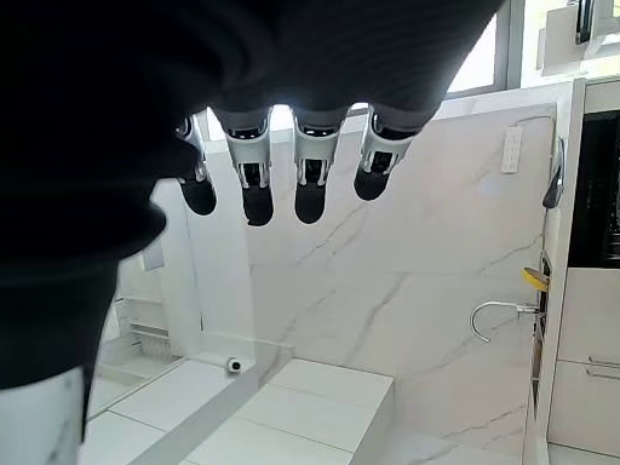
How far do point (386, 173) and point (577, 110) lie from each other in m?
1.479

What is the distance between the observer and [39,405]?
5.5 centimetres

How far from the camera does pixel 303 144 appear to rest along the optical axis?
0.487 ft

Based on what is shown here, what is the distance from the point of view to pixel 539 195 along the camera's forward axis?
1.613 meters

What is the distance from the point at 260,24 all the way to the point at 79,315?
0.055 m

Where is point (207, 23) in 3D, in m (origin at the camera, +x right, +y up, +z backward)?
(-0.015, 0.030, -0.056)

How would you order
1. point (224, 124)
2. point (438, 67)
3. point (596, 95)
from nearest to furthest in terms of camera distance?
point (438, 67)
point (224, 124)
point (596, 95)

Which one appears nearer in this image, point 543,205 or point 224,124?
point 224,124

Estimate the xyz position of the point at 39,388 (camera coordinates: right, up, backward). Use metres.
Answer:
(-0.043, -0.025, -0.055)

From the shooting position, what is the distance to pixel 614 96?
1338 mm

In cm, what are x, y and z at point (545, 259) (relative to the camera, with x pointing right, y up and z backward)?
(93.9, -11.6, -161.4)

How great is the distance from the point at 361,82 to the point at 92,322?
0.229 ft

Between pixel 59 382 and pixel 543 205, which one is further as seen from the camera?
pixel 543 205

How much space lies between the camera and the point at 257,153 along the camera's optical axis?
0.456ft

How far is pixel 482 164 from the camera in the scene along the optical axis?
165.8 centimetres

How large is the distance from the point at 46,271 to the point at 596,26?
1.704 metres

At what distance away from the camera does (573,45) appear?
4.576ft

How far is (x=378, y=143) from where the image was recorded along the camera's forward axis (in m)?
0.144

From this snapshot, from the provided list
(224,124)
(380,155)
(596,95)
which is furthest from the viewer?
(596,95)

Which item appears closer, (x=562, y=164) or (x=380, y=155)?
(x=380, y=155)

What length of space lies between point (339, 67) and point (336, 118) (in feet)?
0.156

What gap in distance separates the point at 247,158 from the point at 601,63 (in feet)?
5.689

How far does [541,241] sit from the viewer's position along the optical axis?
1642 mm
